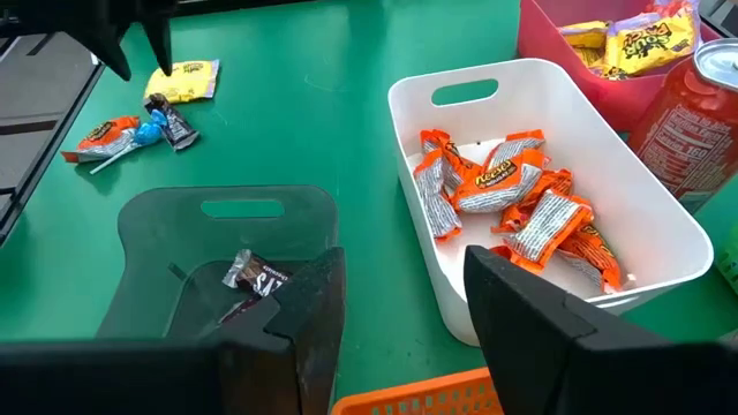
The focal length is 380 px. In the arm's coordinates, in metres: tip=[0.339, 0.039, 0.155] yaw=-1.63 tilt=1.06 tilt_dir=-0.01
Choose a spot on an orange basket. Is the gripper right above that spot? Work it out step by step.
Orange basket: at (459, 393)
Going straight down, the gripper lands at: (406, 399)
Gap right in the picture ≈ 0.026 m
Gap up in the picture ≈ -0.007 m
Picture right, in the arm's axes = (cos(yaw), sin(yaw)) = (cos(-1.63), sin(-1.63)) = (-0.059, -0.998)
Picture up, in the arm's axes = (-sin(yaw), cos(yaw)) = (0.998, -0.059)
Move = gap right · picture right + gap up · picture up = 0.026 · (-0.059, -0.998) + (-0.007) · (0.998, -0.059) = (-0.009, -0.026) m
New position = tip + move = (0.339, 0.039) + (-0.009, -0.026) = (0.330, 0.013) m
Length of the move = √((-0.009)² + (-0.026)²) = 0.028 m
Lined up (within 0.02 m)? 0.028 ≥ 0.02, so no
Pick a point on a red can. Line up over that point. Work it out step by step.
Red can: at (683, 142)
Going straight down, the gripper lands at: (406, 399)
Gap right in the picture ≈ 0.176 m
Gap up in the picture ≈ 0.121 m
Picture right, in the arm's axes = (cos(yaw), sin(yaw)) = (cos(-1.63), sin(-1.63)) = (-0.059, -0.998)
Picture up, in the arm's axes = (-sin(yaw), cos(yaw)) = (0.998, -0.059)
Move = gap right · picture right + gap up · picture up = 0.176 · (-0.059, -0.998) + 0.121 · (0.998, -0.059) = (0.110, -0.183) m
New position = tip + move = (0.339, 0.039) + (0.110, -0.183) = (0.449, -0.144) m
Length of the move = √(0.110² + (-0.183)²) = 0.214 m
Already lined up (within 0.02 m)? 0.214 ≥ 0.02, so no
